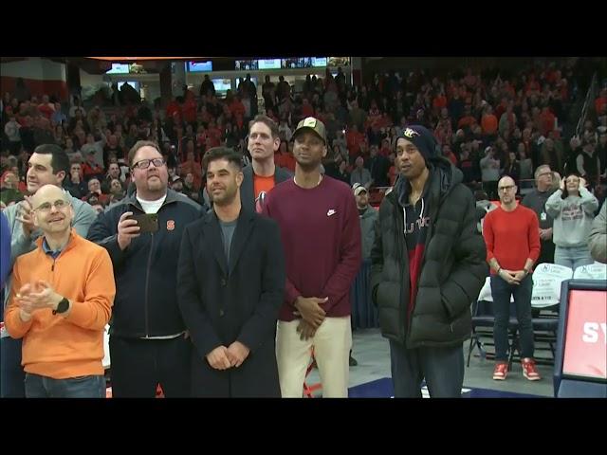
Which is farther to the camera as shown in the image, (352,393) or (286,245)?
(352,393)

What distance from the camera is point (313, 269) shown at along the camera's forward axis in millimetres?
4695

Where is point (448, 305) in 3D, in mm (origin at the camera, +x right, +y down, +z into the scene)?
(751, 406, 4371)

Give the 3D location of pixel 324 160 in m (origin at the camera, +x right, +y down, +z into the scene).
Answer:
(0.13, -0.42, 5.30)

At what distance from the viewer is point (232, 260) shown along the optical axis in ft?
14.4

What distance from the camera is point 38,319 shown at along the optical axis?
4230mm

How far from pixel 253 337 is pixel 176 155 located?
1324cm

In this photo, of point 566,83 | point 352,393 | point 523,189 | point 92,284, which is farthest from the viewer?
point 566,83

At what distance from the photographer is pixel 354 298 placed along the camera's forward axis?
10094 mm

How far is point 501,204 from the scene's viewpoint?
8188 millimetres

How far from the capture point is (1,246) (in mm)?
3701

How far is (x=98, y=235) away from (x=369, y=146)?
12924mm

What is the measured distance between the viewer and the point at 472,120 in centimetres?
1777

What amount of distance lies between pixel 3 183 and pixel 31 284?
15.2 ft

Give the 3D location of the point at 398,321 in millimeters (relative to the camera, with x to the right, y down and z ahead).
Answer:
(504, 499, 4457)

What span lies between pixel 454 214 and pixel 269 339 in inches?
46.2

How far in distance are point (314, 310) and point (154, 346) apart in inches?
35.0

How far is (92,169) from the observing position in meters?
15.1

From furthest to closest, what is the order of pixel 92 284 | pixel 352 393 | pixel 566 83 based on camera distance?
1. pixel 566 83
2. pixel 352 393
3. pixel 92 284

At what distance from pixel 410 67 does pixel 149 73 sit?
6.73 m

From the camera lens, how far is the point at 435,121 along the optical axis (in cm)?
1873

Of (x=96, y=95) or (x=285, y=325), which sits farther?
(x=96, y=95)

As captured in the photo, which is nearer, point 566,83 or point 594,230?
point 594,230
